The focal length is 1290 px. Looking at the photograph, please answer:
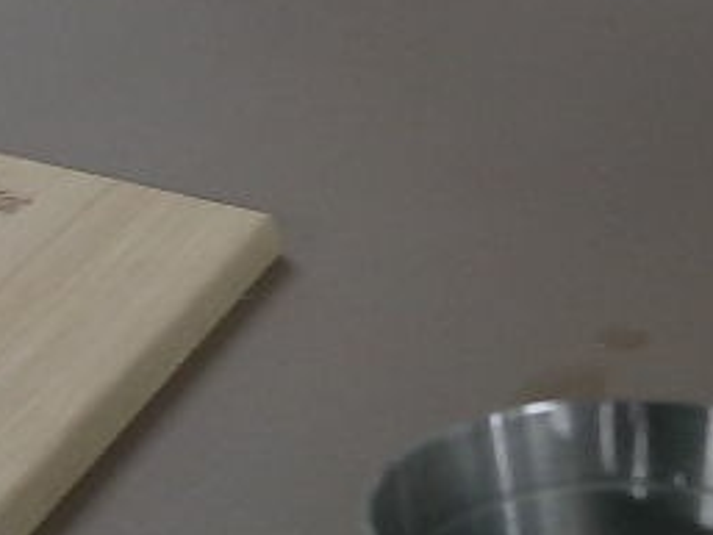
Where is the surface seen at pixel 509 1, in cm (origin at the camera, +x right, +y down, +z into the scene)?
(6.4, -11.2, 53.9)

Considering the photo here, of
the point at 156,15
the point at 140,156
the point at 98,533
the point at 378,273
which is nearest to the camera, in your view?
the point at 98,533

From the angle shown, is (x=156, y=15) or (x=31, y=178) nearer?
(x=31, y=178)

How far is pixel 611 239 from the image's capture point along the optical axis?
1.338 ft

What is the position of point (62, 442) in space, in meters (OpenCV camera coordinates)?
(-0.079, 0.047, 0.362)

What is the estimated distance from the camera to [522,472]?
126 millimetres

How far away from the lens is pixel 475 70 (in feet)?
1.64

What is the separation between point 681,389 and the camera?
0.35 metres

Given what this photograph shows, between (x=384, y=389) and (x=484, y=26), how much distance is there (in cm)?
20.6

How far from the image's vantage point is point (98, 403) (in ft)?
1.22

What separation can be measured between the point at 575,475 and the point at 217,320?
0.29 metres

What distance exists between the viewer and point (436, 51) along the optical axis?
51.7 cm

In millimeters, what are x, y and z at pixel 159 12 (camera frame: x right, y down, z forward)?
(-86, -113, 582)

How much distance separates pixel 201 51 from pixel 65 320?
0.18m

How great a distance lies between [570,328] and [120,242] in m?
0.15

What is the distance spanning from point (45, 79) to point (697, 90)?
26.7 centimetres

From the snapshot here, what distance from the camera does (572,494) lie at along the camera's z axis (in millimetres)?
127

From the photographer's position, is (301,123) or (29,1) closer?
(301,123)

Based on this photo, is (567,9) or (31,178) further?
(567,9)

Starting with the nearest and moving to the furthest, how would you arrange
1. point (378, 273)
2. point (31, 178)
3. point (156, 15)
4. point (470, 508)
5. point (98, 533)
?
point (470, 508) → point (98, 533) → point (378, 273) → point (31, 178) → point (156, 15)

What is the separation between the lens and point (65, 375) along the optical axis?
381 millimetres

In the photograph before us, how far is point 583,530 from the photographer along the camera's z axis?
126 mm
